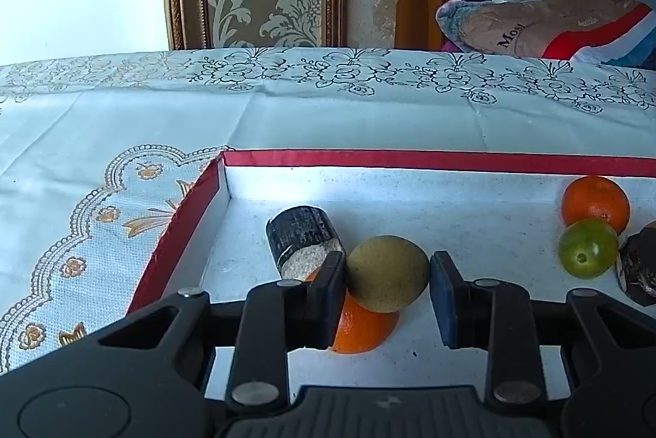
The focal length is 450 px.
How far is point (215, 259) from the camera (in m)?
0.228
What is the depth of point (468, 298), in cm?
10.3
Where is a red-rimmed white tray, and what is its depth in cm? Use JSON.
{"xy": [486, 209], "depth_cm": 27.9}
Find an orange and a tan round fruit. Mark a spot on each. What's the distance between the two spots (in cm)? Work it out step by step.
Orange: pixel (588, 198), depth ≈ 24.8 cm
Tan round fruit: pixel (386, 270), depth ≈ 14.1 cm
Difference across the image ≈ 12.1 cm
Depth difference = 24.8 - 14.1 = 10.7 cm
Distance = √(difference across the image² + depth difference²) = √(12.1² + 10.7²) = 16.2 cm
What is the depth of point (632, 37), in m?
1.334
